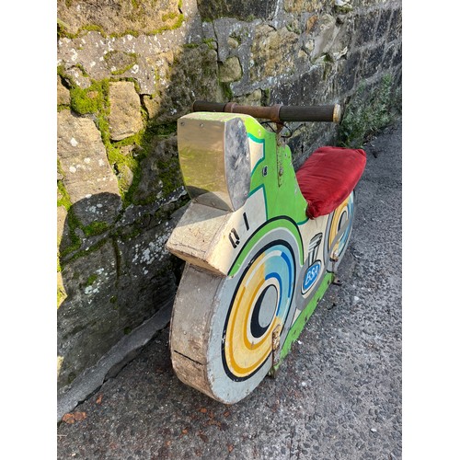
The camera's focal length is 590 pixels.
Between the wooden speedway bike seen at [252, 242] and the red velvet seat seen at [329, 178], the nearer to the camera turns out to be the wooden speedway bike.
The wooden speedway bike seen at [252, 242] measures 0.42 metres across.
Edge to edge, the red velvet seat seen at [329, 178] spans 0.17 metres.
